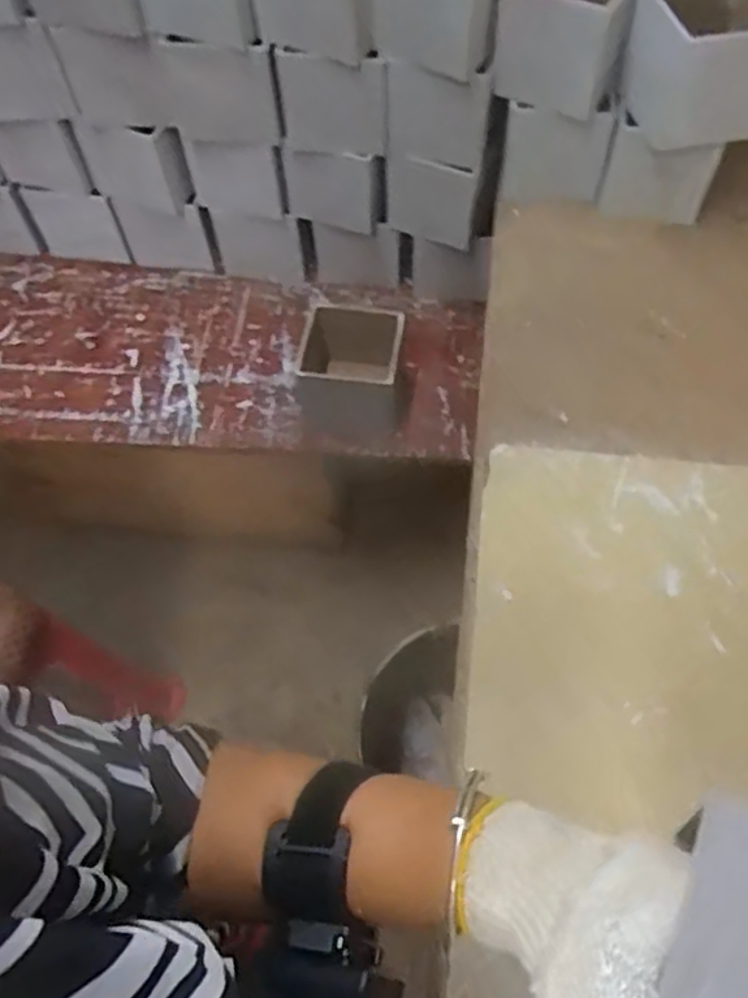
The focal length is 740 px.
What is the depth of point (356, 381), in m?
0.862
